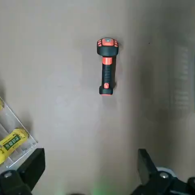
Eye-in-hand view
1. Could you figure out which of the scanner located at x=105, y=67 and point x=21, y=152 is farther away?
point x=21, y=152
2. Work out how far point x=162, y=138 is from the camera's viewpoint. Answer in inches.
24.6
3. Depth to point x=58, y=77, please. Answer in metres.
0.594
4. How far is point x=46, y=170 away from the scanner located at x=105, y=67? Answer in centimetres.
50.2
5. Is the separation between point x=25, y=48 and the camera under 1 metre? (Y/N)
Y
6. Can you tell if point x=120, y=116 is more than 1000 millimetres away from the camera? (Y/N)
N
